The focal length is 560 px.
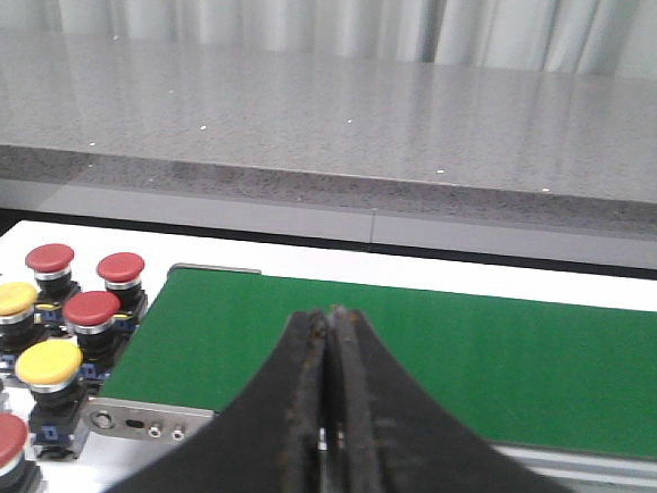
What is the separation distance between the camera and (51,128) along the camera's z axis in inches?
25.54

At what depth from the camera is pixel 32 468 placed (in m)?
0.336

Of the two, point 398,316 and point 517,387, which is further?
point 398,316

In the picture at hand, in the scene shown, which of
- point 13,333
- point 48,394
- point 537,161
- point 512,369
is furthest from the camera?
point 537,161

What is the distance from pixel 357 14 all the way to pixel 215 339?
0.824m

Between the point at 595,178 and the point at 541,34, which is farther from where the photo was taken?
the point at 541,34

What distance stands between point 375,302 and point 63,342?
0.225m

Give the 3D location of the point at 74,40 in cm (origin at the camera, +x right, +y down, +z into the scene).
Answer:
(-49.7, -40.4, 107.8)

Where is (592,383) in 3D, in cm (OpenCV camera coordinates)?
(17.6, 9.1, 38.0)

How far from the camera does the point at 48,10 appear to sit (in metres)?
1.030

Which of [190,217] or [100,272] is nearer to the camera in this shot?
[100,272]

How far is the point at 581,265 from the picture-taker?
63.2 cm

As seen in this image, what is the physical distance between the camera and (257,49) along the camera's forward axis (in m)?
1.071

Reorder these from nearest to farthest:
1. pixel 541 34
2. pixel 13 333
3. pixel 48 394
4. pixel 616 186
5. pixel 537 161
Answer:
pixel 48 394
pixel 13 333
pixel 616 186
pixel 537 161
pixel 541 34

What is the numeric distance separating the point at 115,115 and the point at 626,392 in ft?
2.058

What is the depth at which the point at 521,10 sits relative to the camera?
41.90 inches

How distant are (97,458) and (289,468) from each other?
0.380 metres

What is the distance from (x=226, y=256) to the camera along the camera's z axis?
61.4 centimetres

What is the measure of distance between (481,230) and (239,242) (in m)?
0.272

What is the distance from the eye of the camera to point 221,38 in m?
1.061

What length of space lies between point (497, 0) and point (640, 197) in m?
0.640

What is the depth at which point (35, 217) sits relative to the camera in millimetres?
664

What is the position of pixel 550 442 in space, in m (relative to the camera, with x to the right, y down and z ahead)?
(0.130, 0.114, 0.335)
